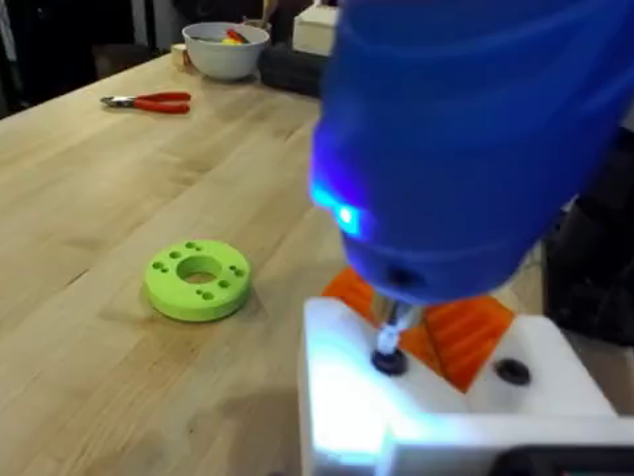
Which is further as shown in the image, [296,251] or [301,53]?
[301,53]

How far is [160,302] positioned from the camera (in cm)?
36.5

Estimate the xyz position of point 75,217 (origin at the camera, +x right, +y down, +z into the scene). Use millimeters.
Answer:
(-241, -21, 465)

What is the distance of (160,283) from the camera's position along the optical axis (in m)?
0.375

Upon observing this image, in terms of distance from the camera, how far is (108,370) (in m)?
0.326

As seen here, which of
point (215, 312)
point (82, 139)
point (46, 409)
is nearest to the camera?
point (46, 409)

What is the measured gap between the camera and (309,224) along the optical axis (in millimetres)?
506

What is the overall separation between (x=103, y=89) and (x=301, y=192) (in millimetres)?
417

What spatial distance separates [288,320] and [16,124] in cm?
49.0

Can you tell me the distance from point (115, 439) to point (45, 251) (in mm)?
212

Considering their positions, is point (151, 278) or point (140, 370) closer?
point (140, 370)

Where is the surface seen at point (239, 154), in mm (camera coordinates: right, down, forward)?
(-100, -109, 619)

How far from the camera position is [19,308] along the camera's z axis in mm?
360

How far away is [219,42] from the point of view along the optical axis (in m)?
0.845

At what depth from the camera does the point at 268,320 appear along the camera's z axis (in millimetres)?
384

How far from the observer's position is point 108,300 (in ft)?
1.248

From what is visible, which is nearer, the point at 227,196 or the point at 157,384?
the point at 157,384

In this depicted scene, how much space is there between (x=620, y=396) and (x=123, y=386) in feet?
1.174

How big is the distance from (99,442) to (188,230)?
22.9cm

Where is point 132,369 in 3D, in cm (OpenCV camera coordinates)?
(-13.0, 9.2, 32.9)

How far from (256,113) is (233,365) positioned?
487 millimetres

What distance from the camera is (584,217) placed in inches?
17.48

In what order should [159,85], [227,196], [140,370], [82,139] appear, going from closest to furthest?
1. [140,370]
2. [227,196]
3. [82,139]
4. [159,85]
